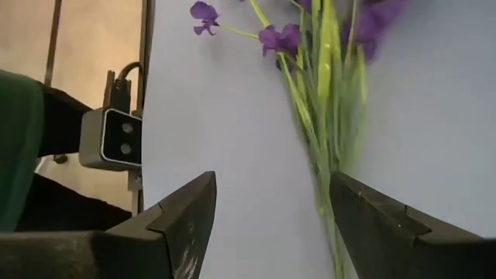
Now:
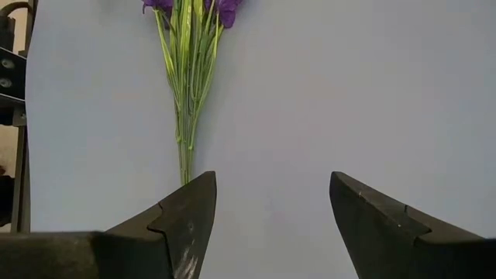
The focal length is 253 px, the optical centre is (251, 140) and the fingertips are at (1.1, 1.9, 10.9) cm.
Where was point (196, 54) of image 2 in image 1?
[338, 100]
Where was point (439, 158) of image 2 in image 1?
out of view
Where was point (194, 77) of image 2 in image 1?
[338, 127]
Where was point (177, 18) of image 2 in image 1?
[308, 59]
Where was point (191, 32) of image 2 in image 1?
[331, 74]
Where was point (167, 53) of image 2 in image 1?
[300, 102]
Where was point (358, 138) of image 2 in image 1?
out of view
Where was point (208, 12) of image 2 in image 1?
[347, 47]
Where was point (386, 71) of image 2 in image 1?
out of view
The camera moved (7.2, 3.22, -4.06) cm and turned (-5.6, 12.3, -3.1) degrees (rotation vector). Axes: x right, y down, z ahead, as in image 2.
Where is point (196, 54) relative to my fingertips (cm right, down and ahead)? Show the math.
Match in image 1: (338, 100)
Lens distortion: small
With the camera's turn undone = (338, 100) rotated by (5.6, -12.3, 3.1) degrees = (284, 80)
Disparity in x = 284 - 196 = 88 px
Pixels from centre = 284 - 251 = 33 px
Depth = (focal length * move right - pixels from centre * move ahead) / disparity = (253 * 7.2 - 33 * (-4.06)) / 88 = (1821.6 - (-133.98)) / 88 = 1955.58 / 88 = 22.2 cm
Right of the camera = (x - centre x) * depth / focal length = (196 - 251) * 22.2 / 253 = -4.8 cm
Down from the camera = (y - centre y) * depth / focal length = (54 - 140) * 22.2 / 253 = -7.5 cm
From the fingertips = (right, down, depth) - fingertips = (-4.8, -7.5, 22.2) - (1.1, 1.9, 10.9) = (-5.9, -9.4, 11.3) cm
Between the fingers? no
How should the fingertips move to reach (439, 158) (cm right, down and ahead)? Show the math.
Match in image 1: out of view, so can't triangulate
Depth ~ 19.9 cm
Right of the camera ~ 15.0 cm
Down from the camera ~ 1.4 cm
From the fingertips = (right, down, depth) - fingertips = (15.0, 1.4, 19.9) - (1.1, 1.9, 10.9) = (13.9, -0.5, 9.0) cm
Between the fingers? no
